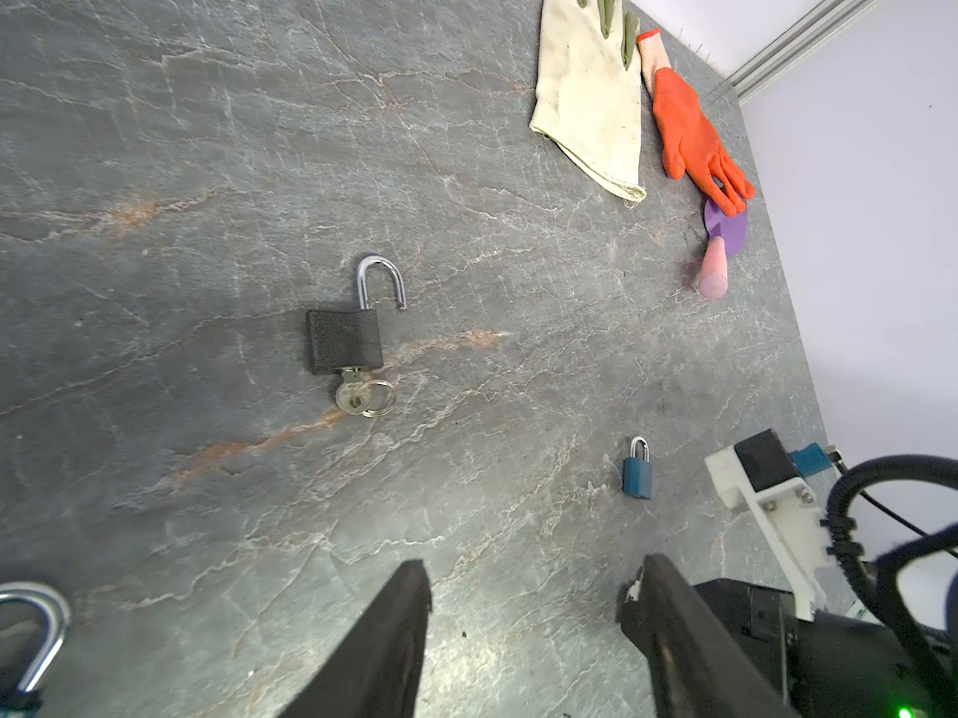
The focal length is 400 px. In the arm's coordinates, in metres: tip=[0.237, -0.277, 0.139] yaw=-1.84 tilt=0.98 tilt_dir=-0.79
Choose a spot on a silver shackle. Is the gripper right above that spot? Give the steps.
Silver shackle: pixel (370, 260)
Going straight down, the gripper lands at: (362, 548)
Gap right in the image ≈ -0.015 m
Gap up in the image ≈ 0.133 m
Image right, in the arm's axes = (cos(yaw), sin(yaw)) = (cos(-1.84), sin(-1.84)) = (-0.266, -0.964)
Image up, in the arm's axes = (-sin(yaw), cos(yaw)) = (0.964, -0.266)
Move = gap right × image right + gap up × image up = -0.015 × (-0.266, -0.964) + 0.133 × (0.964, -0.266) = (0.132, -0.021) m
New position = tip + move = (0.237, -0.277) + (0.132, -0.021) = (0.369, -0.298) m
Distance to move = √(0.132² + (-0.021)²) = 0.134 m
Lined up (within 0.02 m)? 0.134 ≥ 0.02, so no
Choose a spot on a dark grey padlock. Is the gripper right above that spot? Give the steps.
Dark grey padlock: pixel (342, 332)
Going straight down, the gripper lands at: (362, 548)
Gap right in the image ≈ -0.024 m
Gap up in the image ≈ 0.091 m
Image right, in the arm's axes = (cos(yaw), sin(yaw)) = (cos(-1.84), sin(-1.84)) = (-0.266, -0.964)
Image up, in the arm's axes = (-sin(yaw), cos(yaw)) = (0.964, -0.266)
Move = gap right × image right + gap up × image up = -0.024 × (-0.266, -0.964) + 0.091 × (0.964, -0.266) = (0.094, -0.001) m
New position = tip + move = (0.237, -0.277) + (0.094, -0.001) = (0.331, -0.278) m
Distance to move = √(0.094² + (-0.001)²) = 0.094 m
Lined up (within 0.02 m)? 0.094 ≥ 0.02, so no
